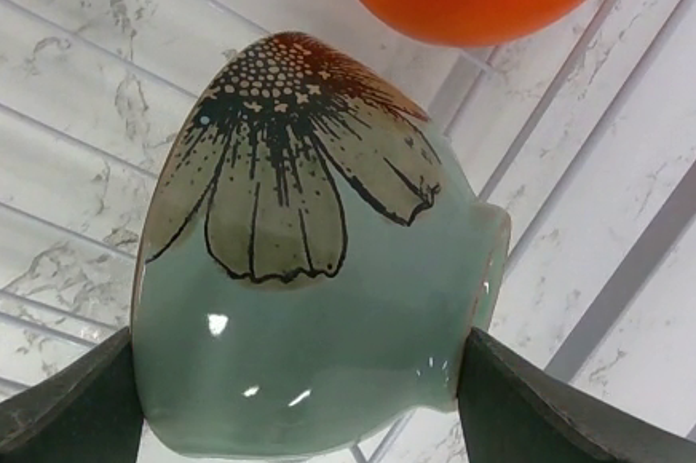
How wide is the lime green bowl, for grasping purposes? 7.1 cm
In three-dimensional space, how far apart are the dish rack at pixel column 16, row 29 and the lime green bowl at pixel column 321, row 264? 15.3 cm
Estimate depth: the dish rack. 20.8 cm
